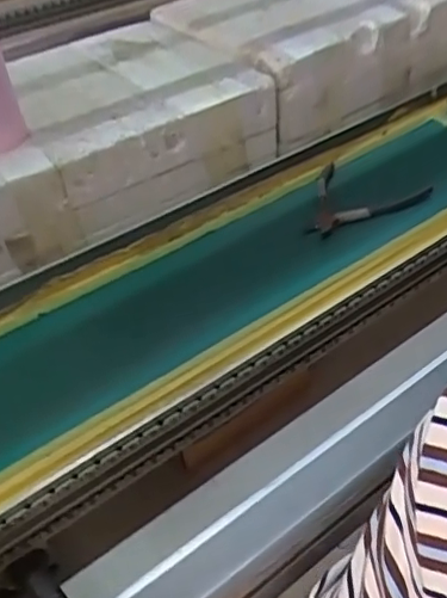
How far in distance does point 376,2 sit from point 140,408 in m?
0.792

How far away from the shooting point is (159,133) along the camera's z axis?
31.33 inches

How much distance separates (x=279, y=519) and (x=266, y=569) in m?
0.033

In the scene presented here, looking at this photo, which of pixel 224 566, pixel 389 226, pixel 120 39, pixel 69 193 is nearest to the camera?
pixel 224 566

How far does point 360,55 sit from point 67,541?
2.465 ft

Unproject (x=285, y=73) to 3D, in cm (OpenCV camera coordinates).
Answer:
(8.1, -27.6, 89.1)

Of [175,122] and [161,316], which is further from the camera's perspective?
[175,122]

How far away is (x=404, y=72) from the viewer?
3.397 feet

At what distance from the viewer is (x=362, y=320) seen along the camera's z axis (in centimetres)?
63.2

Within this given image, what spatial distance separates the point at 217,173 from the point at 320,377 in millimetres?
339

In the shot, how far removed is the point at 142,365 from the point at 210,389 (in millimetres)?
60

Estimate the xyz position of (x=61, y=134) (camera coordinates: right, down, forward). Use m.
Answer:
(-0.171, -0.171, 0.776)

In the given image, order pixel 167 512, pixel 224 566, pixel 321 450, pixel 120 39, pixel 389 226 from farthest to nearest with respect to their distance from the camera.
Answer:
pixel 120 39
pixel 389 226
pixel 167 512
pixel 321 450
pixel 224 566

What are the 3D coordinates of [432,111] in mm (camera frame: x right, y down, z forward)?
(267, -233, 877)

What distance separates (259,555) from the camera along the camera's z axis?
399mm

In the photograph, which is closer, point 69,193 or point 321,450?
point 321,450

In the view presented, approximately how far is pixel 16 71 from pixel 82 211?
27.3cm

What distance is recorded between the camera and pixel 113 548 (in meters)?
0.537

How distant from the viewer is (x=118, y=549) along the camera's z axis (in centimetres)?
53.7

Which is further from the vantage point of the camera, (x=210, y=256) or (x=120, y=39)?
(x=120, y=39)

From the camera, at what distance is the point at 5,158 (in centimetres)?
74.6

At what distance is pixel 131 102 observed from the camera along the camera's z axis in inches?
33.21

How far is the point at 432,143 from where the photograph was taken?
0.820 metres
